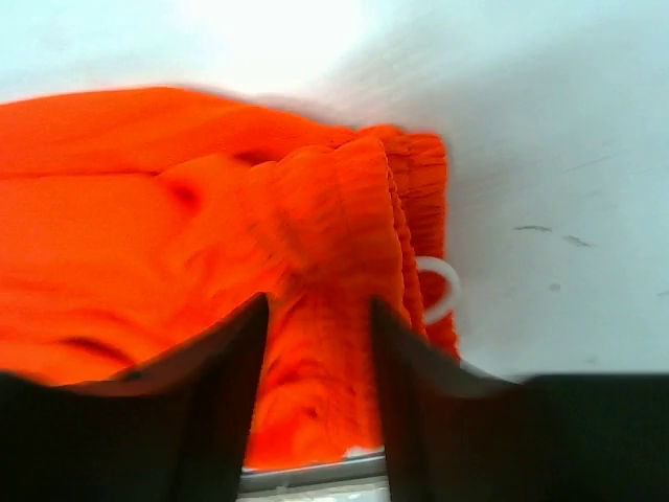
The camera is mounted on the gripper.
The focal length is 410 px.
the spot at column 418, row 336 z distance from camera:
10.3 centimeters
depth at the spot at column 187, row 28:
16.0 centimeters
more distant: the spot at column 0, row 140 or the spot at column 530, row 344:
the spot at column 530, row 344
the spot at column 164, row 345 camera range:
22.3 centimeters
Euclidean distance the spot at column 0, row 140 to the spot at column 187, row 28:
10.7 centimeters
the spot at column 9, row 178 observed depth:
19.7 centimeters
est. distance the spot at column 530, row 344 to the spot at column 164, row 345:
20.0 centimeters
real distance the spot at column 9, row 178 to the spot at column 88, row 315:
7.9 centimeters
